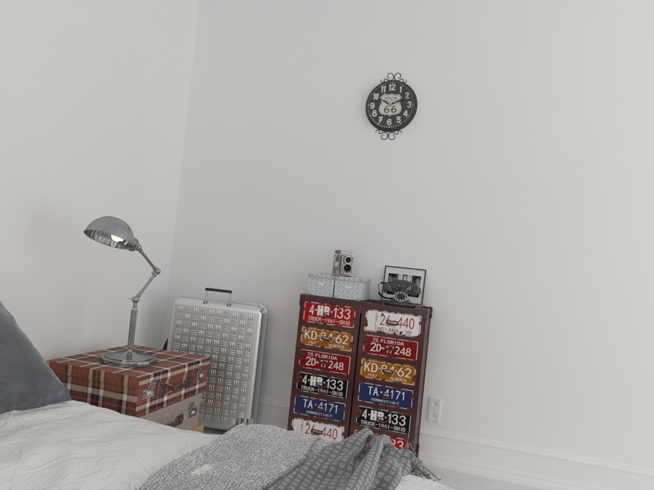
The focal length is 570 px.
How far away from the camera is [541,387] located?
323 centimetres

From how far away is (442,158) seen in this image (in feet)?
11.3

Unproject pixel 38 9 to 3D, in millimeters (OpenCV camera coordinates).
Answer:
(-1360, -1108, 2666)

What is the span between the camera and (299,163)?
372 centimetres

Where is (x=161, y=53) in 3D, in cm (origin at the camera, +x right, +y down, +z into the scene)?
(-106, -123, 362)

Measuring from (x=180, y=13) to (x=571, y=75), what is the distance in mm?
2509

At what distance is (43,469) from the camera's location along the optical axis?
1.44 metres

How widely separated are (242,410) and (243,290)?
30.6 inches

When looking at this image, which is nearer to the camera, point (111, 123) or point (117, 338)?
point (111, 123)

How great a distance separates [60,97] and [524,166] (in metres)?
2.55

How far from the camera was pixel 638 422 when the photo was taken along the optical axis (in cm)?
308

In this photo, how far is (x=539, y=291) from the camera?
128 inches

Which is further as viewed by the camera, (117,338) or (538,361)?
(117,338)

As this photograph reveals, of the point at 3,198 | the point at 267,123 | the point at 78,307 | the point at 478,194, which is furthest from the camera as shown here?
the point at 267,123

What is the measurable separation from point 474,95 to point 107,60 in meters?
2.13

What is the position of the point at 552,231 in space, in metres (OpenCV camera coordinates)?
(1.30, -0.08, 3.25)

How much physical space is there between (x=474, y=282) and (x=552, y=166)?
0.81m

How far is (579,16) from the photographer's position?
3.27 meters

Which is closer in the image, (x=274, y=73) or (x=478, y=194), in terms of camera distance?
(x=478, y=194)

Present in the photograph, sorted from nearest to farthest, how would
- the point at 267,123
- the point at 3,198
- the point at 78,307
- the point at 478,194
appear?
the point at 3,198 < the point at 78,307 < the point at 478,194 < the point at 267,123

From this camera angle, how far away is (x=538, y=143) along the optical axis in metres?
3.30

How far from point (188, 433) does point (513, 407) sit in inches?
82.9

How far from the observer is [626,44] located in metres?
3.19
